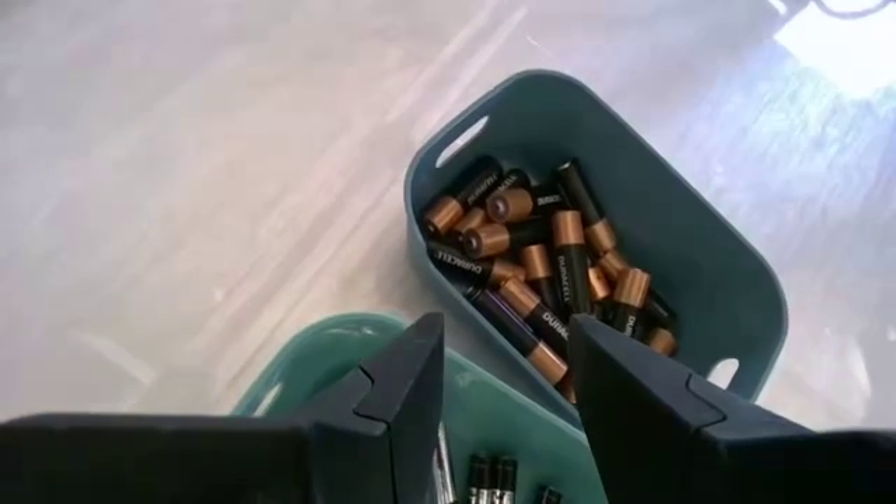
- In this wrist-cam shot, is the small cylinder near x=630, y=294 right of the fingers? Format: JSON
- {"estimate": true}
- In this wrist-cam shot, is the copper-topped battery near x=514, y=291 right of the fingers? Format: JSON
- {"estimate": true}
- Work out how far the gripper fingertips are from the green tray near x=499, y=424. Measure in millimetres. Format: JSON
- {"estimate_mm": 82}
